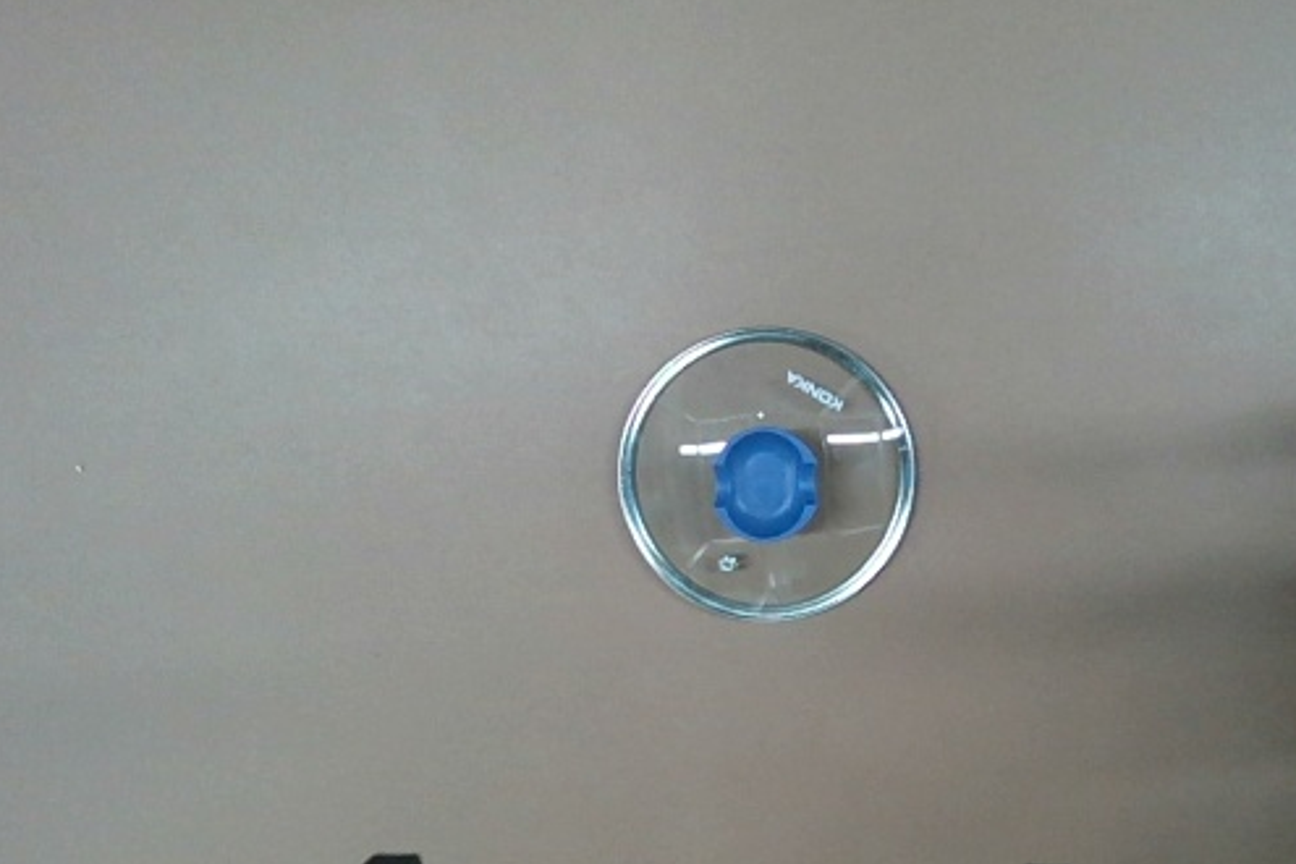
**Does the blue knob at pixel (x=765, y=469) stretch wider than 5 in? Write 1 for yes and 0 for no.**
0

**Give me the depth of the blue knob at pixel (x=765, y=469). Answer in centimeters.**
That's 54.1 cm.

